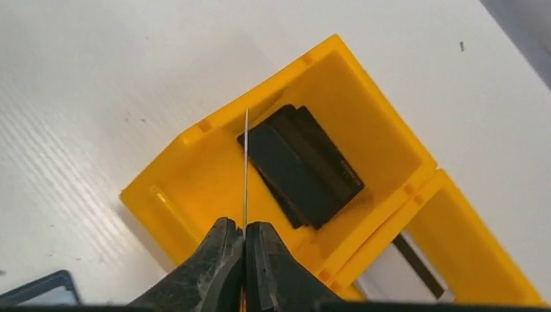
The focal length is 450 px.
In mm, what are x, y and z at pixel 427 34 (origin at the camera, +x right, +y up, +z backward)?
(153, 122, -468)

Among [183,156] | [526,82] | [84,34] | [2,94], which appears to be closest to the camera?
[183,156]

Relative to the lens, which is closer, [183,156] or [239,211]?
[183,156]

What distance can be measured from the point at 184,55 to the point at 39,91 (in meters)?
0.11

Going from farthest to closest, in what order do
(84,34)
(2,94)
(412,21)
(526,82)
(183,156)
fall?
(526,82) > (412,21) > (84,34) > (2,94) > (183,156)

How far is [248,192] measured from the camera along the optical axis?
1.113ft

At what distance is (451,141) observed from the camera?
0.44 metres

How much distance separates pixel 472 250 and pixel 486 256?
0.01 meters

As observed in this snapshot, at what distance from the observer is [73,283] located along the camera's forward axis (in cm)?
27.9

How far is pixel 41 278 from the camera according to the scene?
273mm

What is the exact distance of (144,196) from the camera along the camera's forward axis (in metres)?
0.27

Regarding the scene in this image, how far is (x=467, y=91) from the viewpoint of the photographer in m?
0.47

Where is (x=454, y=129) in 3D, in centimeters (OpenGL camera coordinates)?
(17.2, 2.5, -44.4)

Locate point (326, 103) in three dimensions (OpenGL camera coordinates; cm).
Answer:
(3.9, 4.0, -35.3)

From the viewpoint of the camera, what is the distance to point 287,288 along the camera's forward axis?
84 mm

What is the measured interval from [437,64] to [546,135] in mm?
146

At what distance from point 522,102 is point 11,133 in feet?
1.59

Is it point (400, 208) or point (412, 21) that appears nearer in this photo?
point (400, 208)

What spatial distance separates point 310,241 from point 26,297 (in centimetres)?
19.9

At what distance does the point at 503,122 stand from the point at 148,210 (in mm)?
375

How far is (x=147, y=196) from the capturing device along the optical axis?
0.896ft

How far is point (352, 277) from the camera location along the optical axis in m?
0.27
